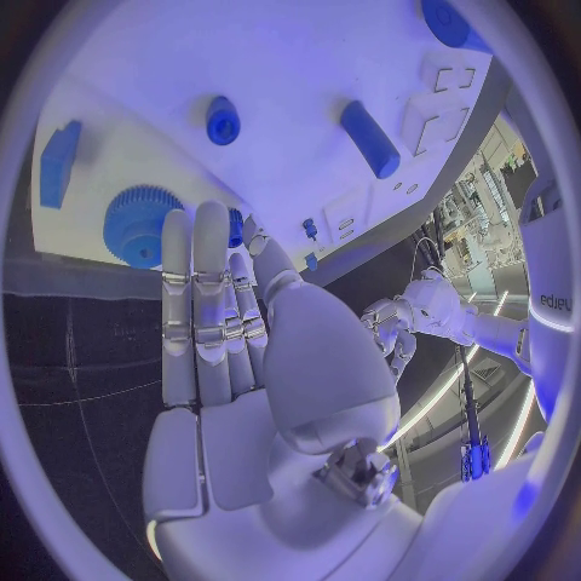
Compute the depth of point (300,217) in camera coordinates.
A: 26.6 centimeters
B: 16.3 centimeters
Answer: B
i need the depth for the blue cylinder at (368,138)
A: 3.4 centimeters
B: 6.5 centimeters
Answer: B
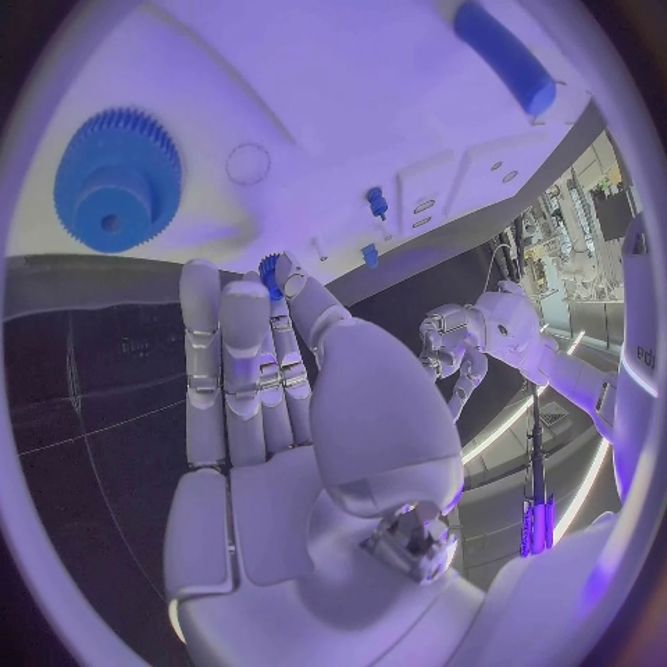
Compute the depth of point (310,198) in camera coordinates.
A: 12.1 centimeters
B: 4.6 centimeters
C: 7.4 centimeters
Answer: A
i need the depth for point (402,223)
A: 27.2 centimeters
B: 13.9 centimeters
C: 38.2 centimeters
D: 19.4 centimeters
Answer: D
